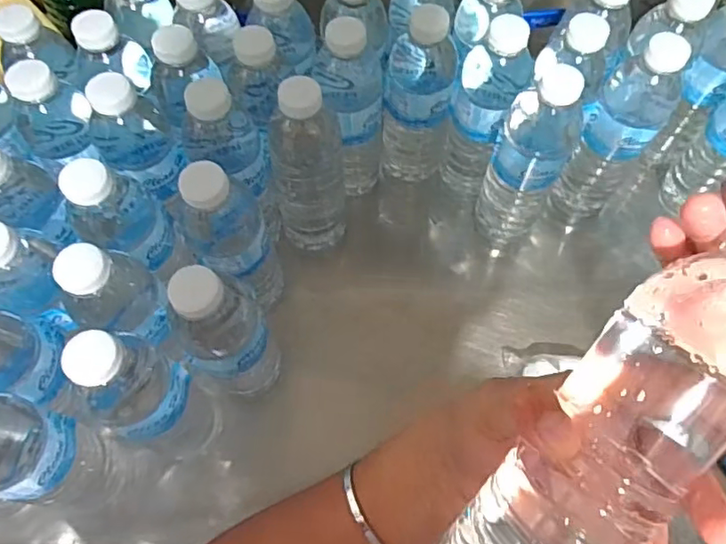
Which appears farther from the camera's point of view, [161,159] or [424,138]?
[424,138]

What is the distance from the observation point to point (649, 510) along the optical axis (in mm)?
220

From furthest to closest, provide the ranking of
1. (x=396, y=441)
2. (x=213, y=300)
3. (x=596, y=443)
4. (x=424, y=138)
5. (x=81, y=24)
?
(x=424, y=138)
(x=81, y=24)
(x=213, y=300)
(x=396, y=441)
(x=596, y=443)

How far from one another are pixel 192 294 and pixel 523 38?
1.027 ft

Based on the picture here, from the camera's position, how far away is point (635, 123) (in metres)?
0.483

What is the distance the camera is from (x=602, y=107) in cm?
48.6

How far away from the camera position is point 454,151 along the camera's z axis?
565 mm

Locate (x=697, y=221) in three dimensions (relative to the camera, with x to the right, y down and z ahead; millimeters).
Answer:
(126, -19, 215)

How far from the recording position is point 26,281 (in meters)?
0.403

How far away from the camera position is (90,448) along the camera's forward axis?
442mm

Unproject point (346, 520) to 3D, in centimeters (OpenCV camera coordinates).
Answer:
(-0.9, 13.0, 30.5)

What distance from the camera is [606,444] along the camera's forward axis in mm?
213

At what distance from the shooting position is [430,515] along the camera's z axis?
29.5 centimetres

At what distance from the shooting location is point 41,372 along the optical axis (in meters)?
0.405

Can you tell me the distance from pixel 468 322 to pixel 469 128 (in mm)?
185

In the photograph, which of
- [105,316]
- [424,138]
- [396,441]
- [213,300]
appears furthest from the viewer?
[424,138]

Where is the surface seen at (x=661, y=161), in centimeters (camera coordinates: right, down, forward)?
(32.4, -12.0, 61.7)

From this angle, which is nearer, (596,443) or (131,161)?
(596,443)

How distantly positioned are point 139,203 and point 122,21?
166mm

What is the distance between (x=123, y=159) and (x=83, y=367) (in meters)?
0.177

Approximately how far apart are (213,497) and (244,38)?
0.383 m

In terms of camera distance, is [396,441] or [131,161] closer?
[396,441]

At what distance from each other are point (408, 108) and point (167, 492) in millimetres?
395
